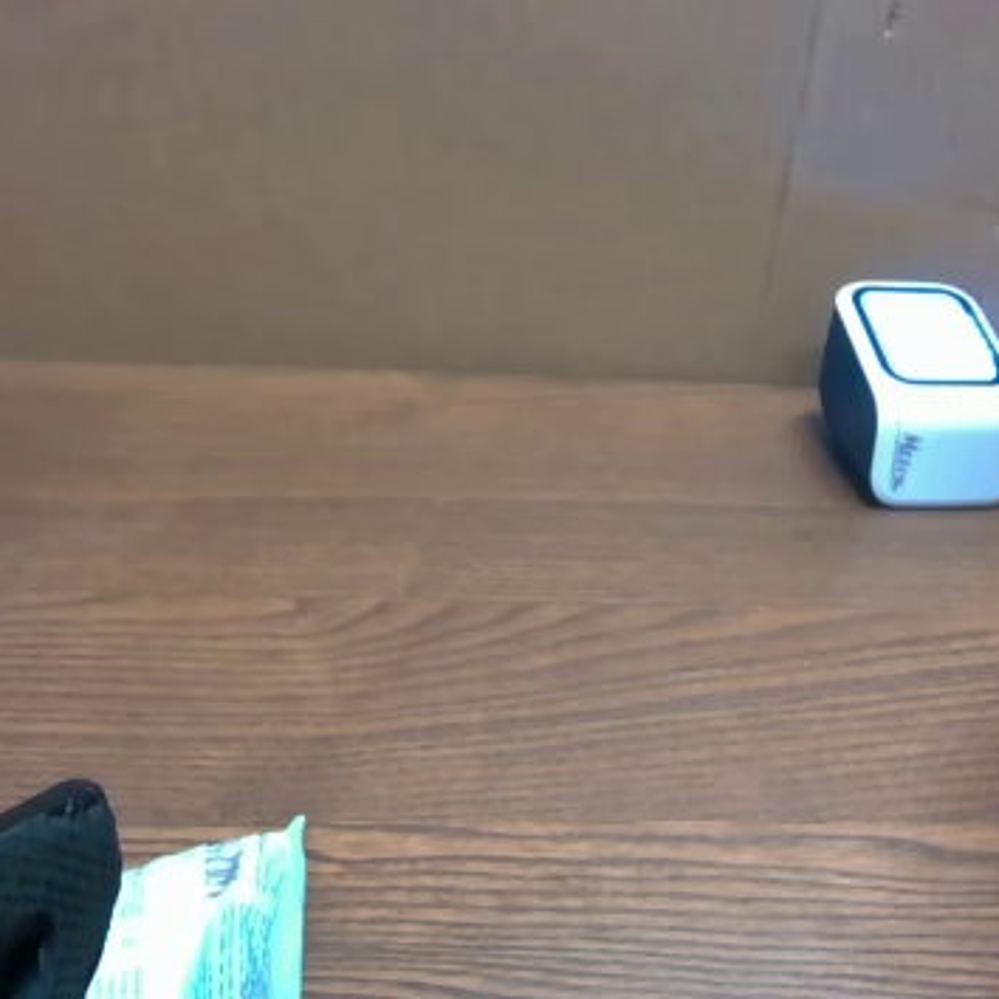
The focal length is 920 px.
In tool terms, how much left/right and up/down until the tool tip points at the green packet at (x=204, y=932)? In millimetres, please.

left 94 and down 124

Going 40mm along the direction the fingers point: short of the green packet at (x=204, y=932) still? Write 1 for yes and 0 for no.

1

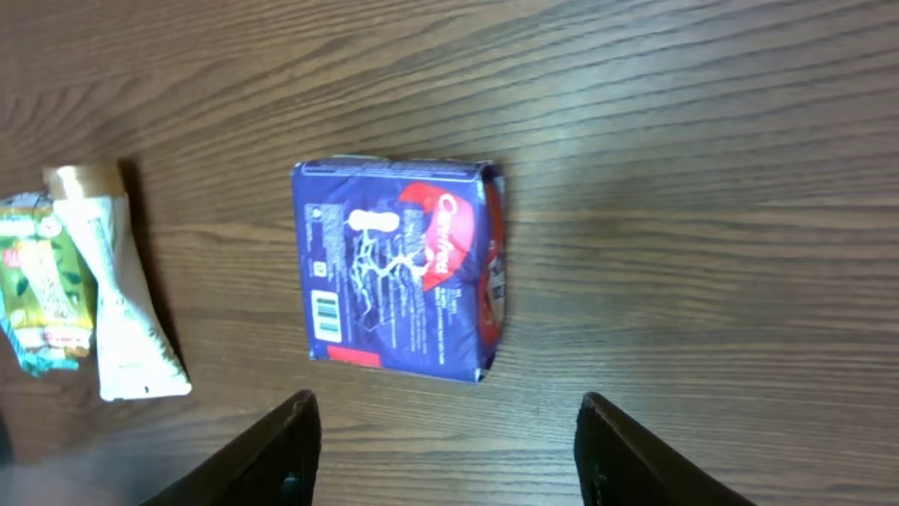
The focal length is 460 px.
Going 310mm along the direction the fingers point: short of the purple packet at (x=401, y=241) still? Write 1 for yes and 0 for no.

0

